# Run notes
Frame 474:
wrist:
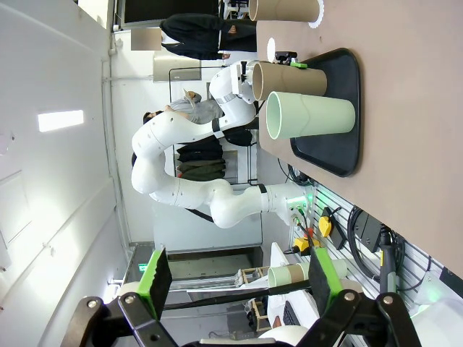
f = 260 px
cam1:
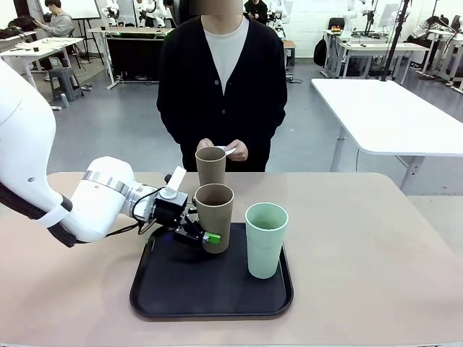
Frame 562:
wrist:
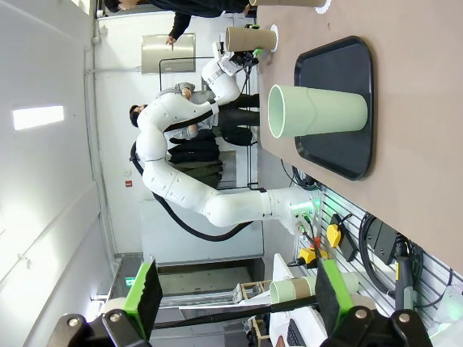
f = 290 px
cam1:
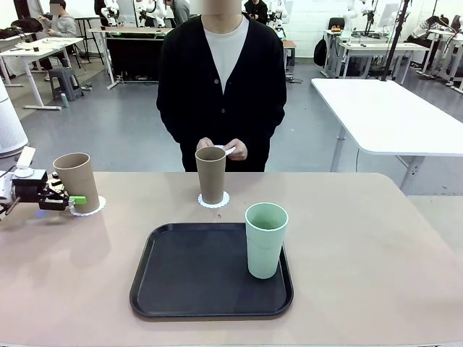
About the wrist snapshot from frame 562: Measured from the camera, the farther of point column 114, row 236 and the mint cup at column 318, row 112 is point column 114, row 236.
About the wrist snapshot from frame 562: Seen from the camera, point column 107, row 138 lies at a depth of fifteen feet.
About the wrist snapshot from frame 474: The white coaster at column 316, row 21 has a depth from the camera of two feet.
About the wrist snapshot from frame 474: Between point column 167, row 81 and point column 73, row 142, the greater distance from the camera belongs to point column 167, row 81.
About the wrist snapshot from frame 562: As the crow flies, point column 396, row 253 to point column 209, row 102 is three feet.
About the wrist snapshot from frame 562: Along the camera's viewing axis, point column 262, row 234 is fifteen feet out.
